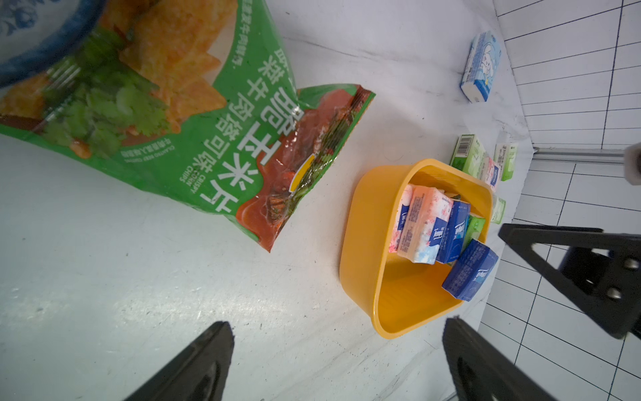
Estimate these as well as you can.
If I wanted my jaws lined up with the white-and-blue packet, how far would I slide sideways?
A. left by 21 cm B. right by 21 cm
Answer: B.
Estimate depth: the white-and-blue packet.
A. 67 cm B. 31 cm
Answer: B.
